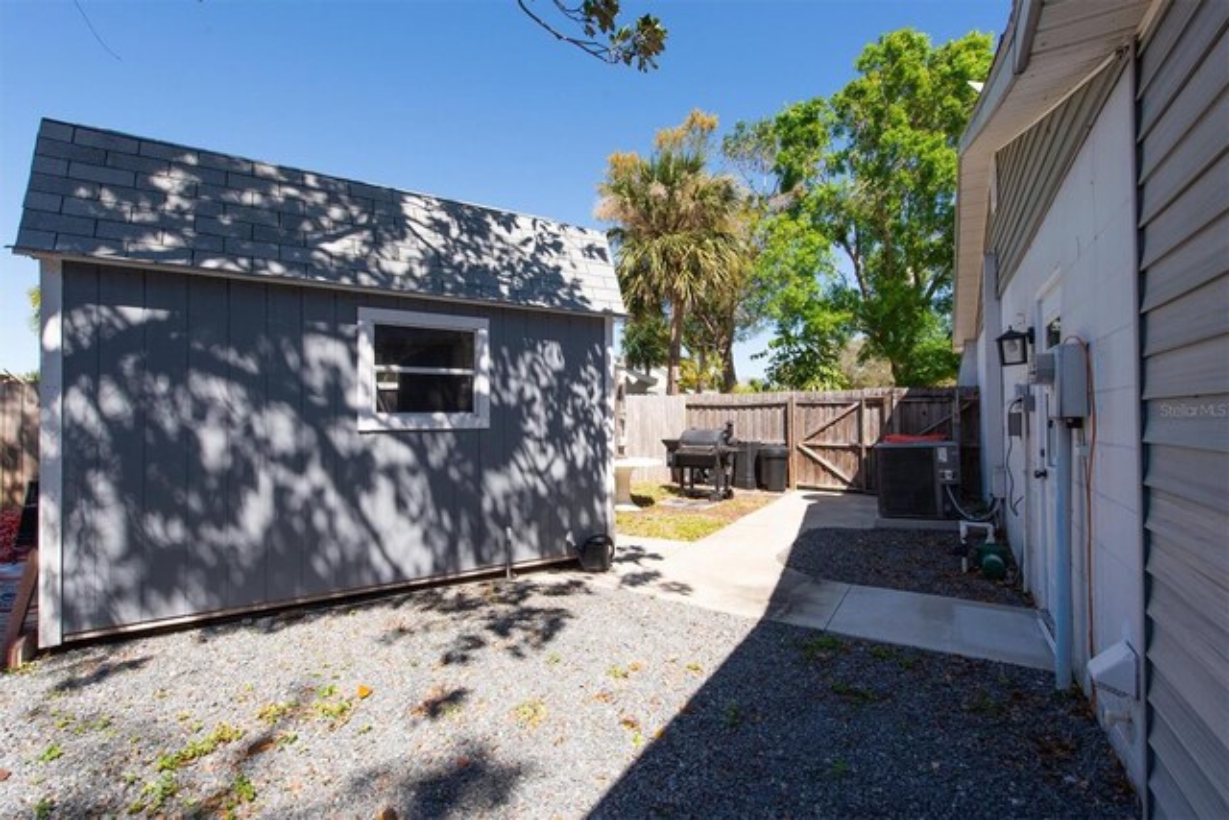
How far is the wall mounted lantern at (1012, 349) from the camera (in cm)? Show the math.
Edge pixels: (1010, 326), (1010, 366)
Real size ≈ 29.6 cm
Apparent size = 366 − 326 = 40 px
Focal length ≈ 590 px
Distance = focal length × real size ÷ apparent size = 590 × 29.6 ÷ 40 = 436.6 cm
